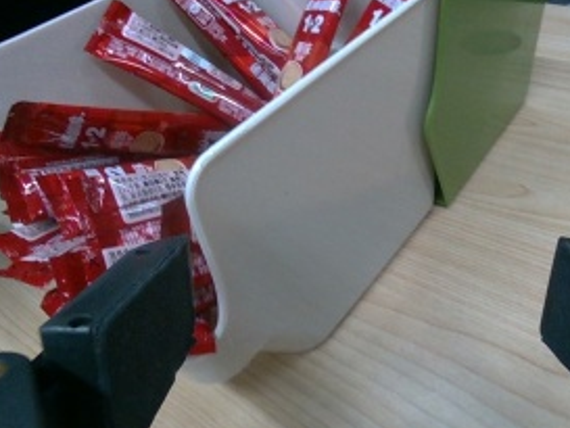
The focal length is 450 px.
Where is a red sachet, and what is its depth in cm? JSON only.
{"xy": [97, 130], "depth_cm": 17.9}
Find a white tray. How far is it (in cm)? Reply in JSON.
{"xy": [310, 195], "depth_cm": 13.8}
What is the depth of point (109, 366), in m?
0.07
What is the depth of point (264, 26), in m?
0.21
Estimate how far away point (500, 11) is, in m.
0.20
